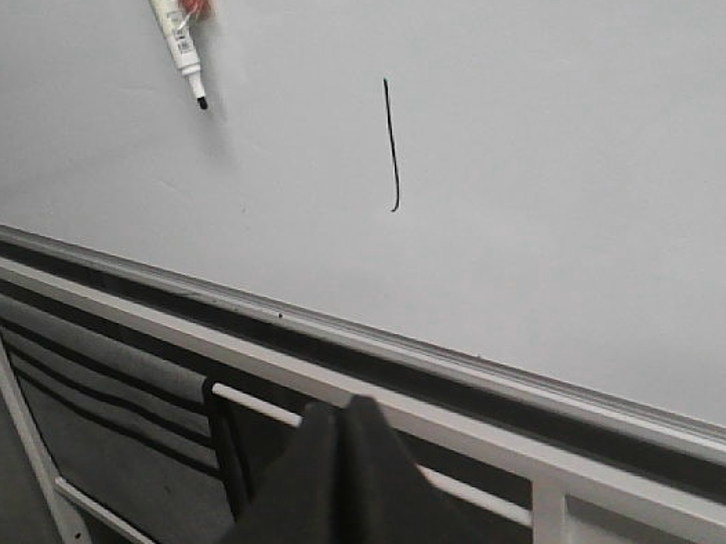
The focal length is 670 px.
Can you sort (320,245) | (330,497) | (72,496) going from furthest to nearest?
(72,496)
(320,245)
(330,497)

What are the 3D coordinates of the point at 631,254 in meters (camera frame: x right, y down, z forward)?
(0.120, -0.008, 0.308)

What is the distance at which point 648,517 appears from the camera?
14.19 inches

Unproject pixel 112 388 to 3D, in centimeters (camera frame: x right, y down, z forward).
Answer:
(-26.4, 12.3, 70.8)

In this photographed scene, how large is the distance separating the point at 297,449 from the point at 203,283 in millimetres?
452

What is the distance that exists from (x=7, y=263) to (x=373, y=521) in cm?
79.4

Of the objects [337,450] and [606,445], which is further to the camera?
[606,445]

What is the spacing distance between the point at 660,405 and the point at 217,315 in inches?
13.35

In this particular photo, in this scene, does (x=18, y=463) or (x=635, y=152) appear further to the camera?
(x=18, y=463)

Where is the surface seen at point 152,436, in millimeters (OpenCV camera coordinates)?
(-218, 171, 699)

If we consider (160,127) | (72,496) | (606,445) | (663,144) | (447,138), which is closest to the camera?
(663,144)

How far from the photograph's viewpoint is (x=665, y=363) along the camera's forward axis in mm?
321

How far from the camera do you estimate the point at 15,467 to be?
110.4 cm

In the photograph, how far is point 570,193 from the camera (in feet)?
1.026

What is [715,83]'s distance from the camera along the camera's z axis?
26.1cm

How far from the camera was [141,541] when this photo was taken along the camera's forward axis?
0.871m

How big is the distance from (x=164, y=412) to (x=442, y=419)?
1.110ft

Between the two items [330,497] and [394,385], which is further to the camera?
[394,385]

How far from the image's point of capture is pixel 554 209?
1.053 ft

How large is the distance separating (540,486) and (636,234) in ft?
0.564

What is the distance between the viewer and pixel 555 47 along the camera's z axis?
0.949ft

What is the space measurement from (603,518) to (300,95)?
0.295m

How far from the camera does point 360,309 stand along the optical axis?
1.414ft
